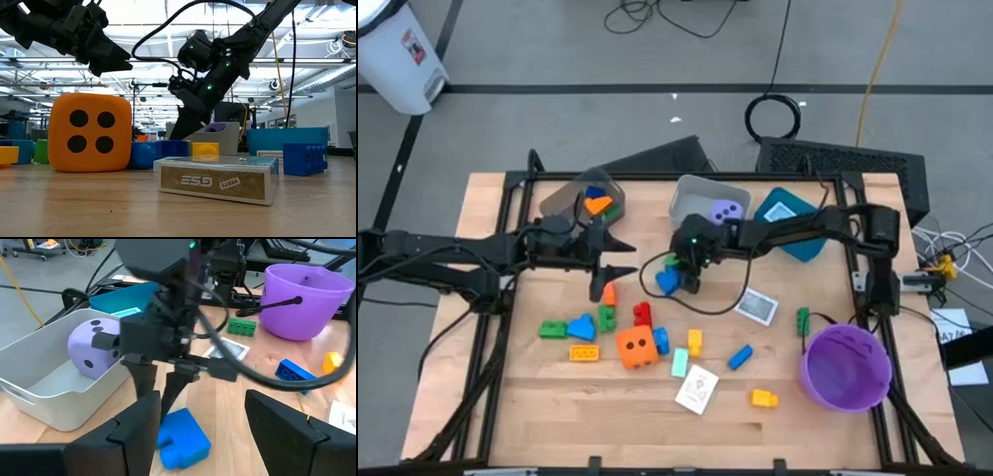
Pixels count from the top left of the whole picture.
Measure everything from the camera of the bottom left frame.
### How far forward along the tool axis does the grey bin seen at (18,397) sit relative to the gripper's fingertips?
About 5.6 inches along the axis.

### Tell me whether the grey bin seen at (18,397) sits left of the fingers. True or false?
True

